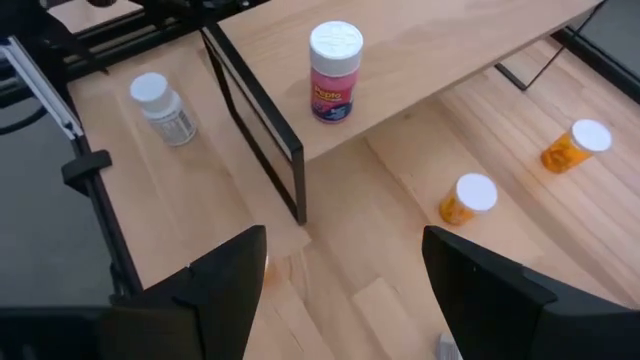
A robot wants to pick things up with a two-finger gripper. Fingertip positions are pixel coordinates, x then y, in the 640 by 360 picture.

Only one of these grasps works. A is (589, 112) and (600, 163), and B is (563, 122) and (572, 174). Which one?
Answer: B

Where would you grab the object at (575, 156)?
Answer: [[553, 129], [595, 167]]

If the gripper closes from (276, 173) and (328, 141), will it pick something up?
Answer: No

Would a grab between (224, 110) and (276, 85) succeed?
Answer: Yes

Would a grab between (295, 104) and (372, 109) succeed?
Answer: No

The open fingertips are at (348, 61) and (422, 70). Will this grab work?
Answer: No

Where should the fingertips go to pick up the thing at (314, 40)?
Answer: [[296, 68], [371, 73]]

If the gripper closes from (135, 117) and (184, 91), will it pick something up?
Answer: Yes

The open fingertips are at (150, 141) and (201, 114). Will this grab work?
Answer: No

